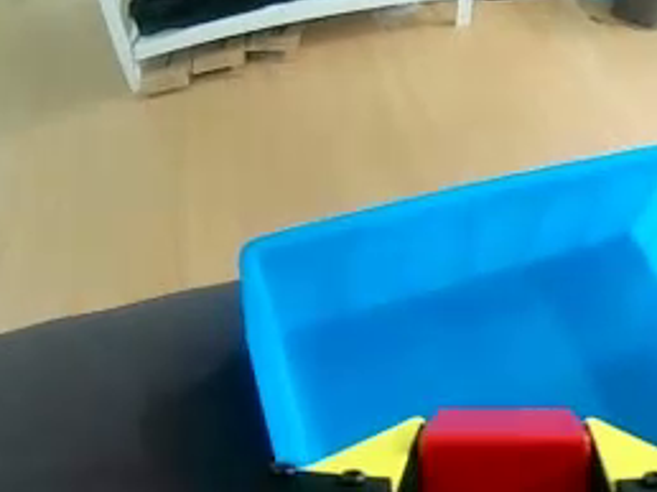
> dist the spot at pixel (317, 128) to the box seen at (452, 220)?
121.8 cm
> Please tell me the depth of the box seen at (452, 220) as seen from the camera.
23.5 cm
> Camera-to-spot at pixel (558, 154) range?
126.3 cm
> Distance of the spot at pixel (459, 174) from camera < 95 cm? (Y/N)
N
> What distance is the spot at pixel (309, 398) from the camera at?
25.1 cm
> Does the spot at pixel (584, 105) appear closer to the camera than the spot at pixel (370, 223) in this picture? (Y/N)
N
